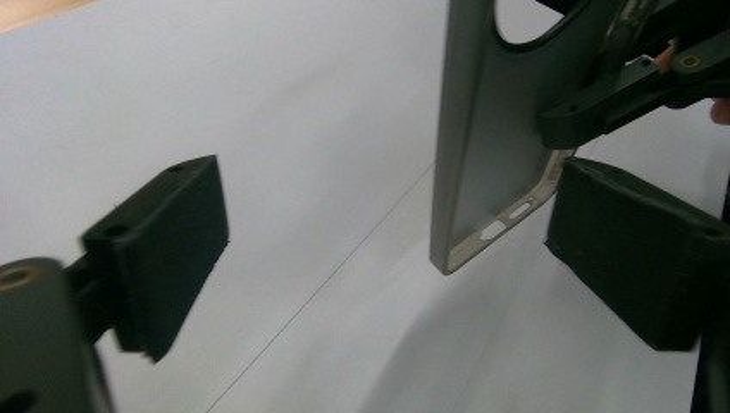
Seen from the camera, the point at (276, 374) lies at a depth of one hundred eighty-four millimetres.
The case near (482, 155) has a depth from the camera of one hundred forty-three millimetres.
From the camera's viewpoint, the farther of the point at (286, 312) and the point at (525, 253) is the point at (525, 253).
